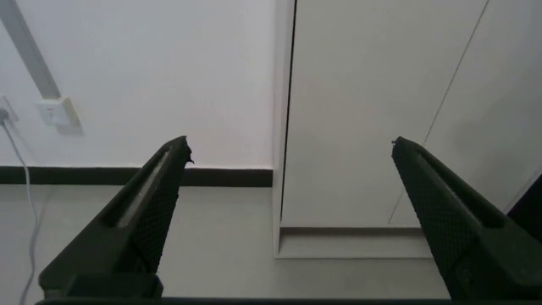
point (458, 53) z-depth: 32.8 centimeters
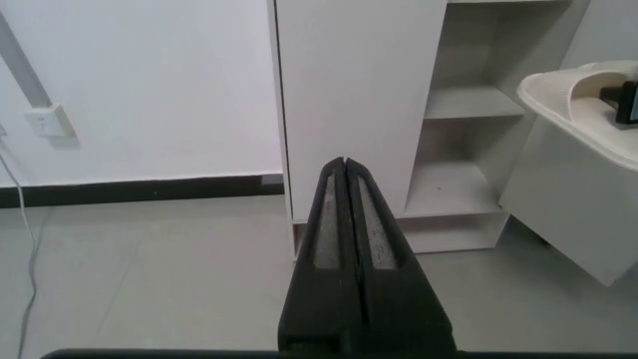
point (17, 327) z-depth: 57.2 centimeters
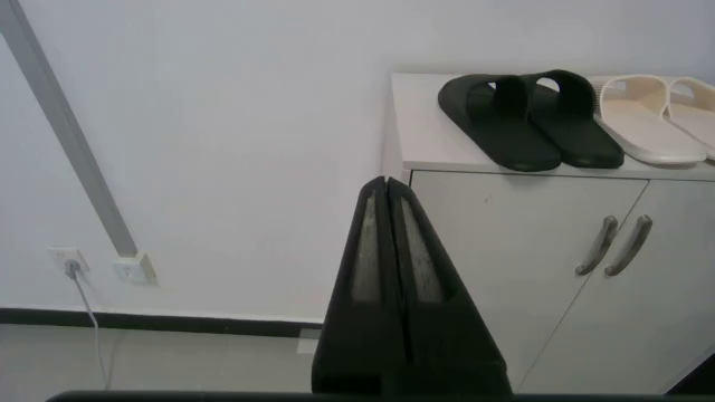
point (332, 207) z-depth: 63.3 centimeters
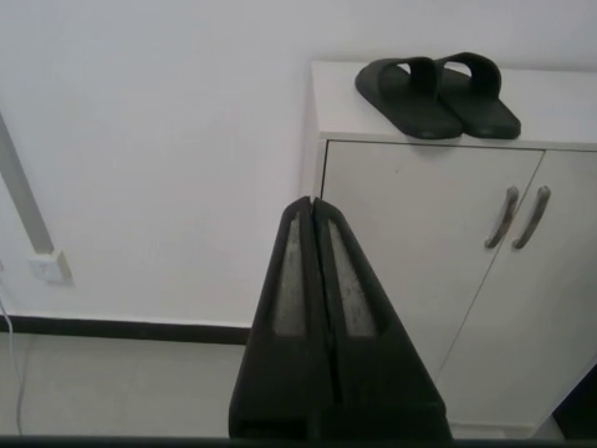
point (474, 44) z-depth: 58.0 centimeters
